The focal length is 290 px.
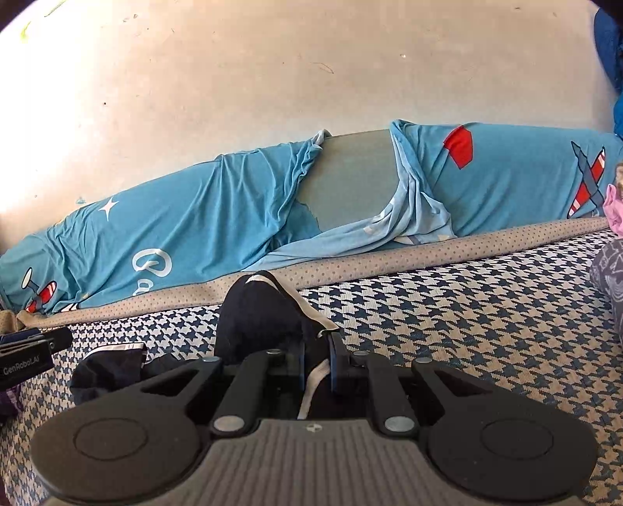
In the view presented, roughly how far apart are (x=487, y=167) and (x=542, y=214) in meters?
0.130

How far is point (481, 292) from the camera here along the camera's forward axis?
285 millimetres

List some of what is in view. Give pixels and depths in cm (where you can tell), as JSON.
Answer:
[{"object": "houndstooth bed cover", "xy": [467, 311], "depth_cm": 26.6}, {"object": "dark navy garment", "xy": [256, 315]}]

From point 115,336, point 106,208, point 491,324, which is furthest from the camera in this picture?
point 106,208

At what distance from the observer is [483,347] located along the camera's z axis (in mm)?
227

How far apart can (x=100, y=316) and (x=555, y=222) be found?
76.2 centimetres

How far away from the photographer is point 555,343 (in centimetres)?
20.0

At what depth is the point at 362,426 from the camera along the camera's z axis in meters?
0.057

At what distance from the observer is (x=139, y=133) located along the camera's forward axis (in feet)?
1.301

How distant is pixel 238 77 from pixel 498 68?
1.477ft

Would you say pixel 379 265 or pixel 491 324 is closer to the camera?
pixel 491 324

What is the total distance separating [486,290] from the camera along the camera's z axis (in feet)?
0.932

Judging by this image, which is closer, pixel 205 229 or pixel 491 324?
pixel 491 324

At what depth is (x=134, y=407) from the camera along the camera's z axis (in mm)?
55

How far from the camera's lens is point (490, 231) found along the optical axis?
36.1 cm

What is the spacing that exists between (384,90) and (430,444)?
46.7 centimetres

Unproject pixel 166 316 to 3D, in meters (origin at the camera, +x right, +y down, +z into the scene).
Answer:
(-0.205, 0.064, 0.367)

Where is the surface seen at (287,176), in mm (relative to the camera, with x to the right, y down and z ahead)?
(-33, -119, 356)
